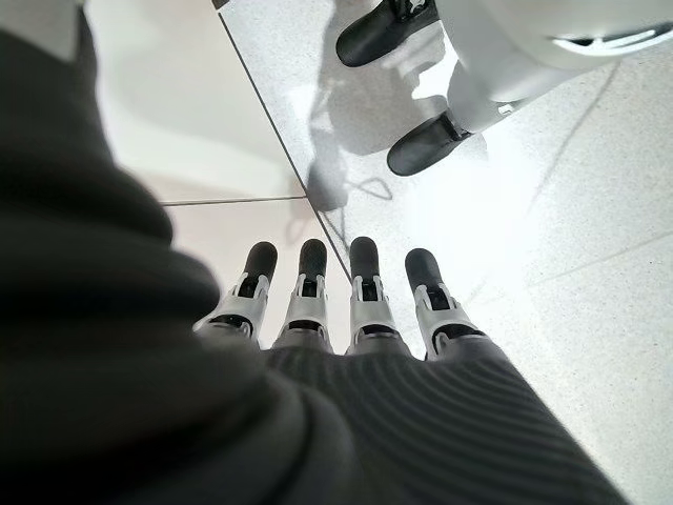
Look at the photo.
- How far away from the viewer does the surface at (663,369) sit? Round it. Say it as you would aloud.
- Forty-eight centimetres.
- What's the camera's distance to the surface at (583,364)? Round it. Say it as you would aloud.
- Fifty-one centimetres.
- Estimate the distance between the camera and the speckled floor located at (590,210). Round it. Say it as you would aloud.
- Forty-seven centimetres.
